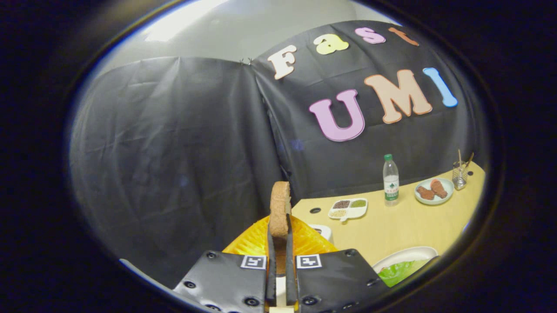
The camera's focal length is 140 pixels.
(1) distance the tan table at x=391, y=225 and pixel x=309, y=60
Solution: 1127 millimeters
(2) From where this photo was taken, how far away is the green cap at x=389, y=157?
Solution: 407 millimeters
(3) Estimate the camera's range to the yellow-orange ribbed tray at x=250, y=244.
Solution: 81 millimeters
